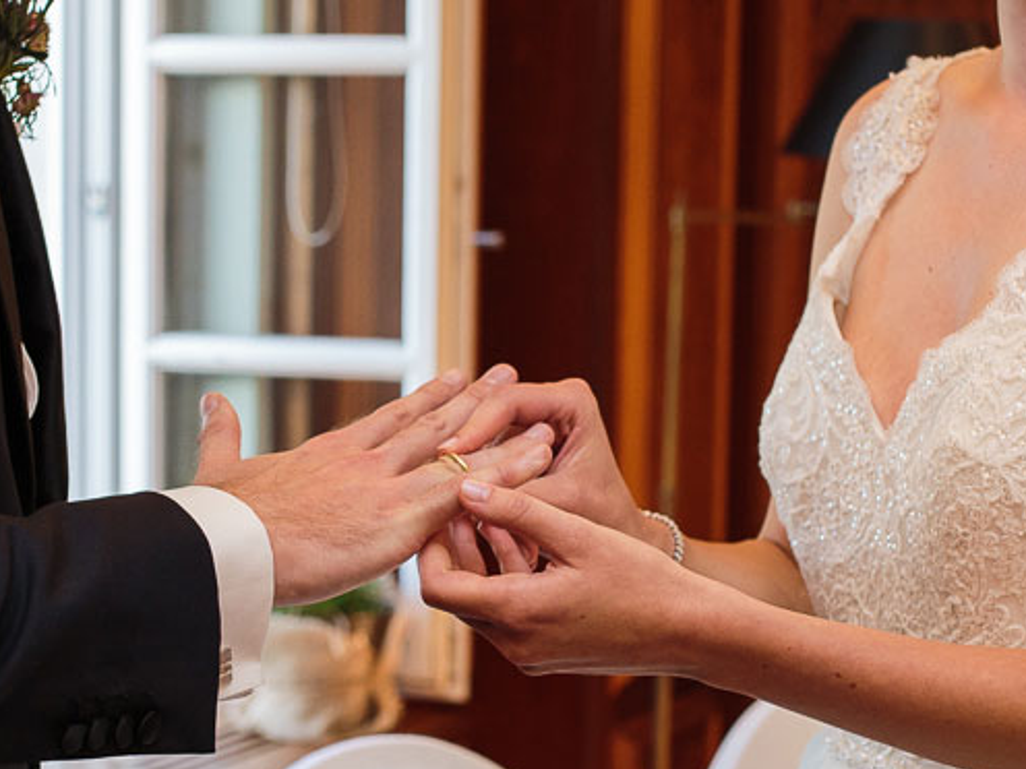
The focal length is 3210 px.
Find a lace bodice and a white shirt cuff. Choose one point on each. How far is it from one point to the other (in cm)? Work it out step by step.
Lace bodice: at (1004, 422), depth ≈ 154.4 cm
White shirt cuff: at (234, 581), depth ≈ 131.0 cm
Gap in the image plane ≈ 36.8 cm
Depth gap = 154.4 − 131.0 = 23.4 cm
Total distance = √(gap in the image plane² + depth gap²) = √(36.8² + 23.4²) = 43.6 cm
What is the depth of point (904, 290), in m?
1.684
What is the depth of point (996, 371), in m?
1.550
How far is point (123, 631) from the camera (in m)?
1.285
